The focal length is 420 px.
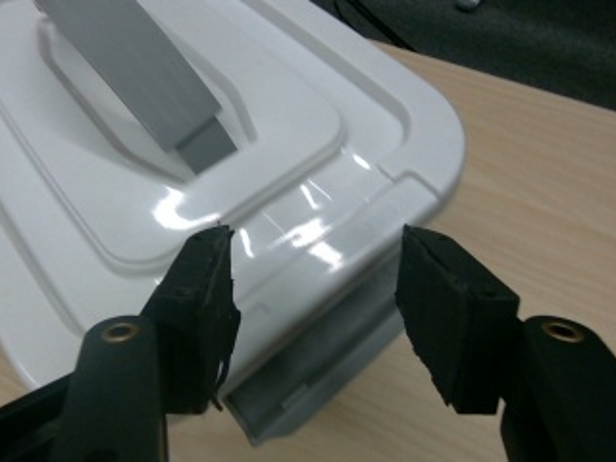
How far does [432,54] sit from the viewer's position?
4.437ft

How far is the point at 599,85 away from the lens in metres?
1.295

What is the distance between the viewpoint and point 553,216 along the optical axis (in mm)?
296

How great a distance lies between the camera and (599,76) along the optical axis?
131.8 cm

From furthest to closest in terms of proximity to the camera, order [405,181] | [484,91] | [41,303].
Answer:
[484,91]
[405,181]
[41,303]

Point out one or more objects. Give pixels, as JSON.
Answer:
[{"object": "grey handle", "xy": [133, 77]}, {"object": "grey side latch", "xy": [316, 372]}]

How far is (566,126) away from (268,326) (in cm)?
32.7

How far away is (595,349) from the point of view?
65mm

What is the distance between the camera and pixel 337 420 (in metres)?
0.225

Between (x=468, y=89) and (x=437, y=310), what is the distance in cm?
32.7

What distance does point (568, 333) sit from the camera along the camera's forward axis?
2.70 inches

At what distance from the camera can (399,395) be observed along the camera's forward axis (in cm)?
23.3

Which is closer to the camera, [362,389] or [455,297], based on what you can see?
[455,297]

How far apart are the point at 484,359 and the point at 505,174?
273 mm

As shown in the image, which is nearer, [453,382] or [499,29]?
[453,382]

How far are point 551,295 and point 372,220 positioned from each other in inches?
7.15

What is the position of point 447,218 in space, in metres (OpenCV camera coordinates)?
(0.095, -0.009, 0.293)

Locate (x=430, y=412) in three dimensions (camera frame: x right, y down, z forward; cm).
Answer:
(6.5, 9.8, 22.9)
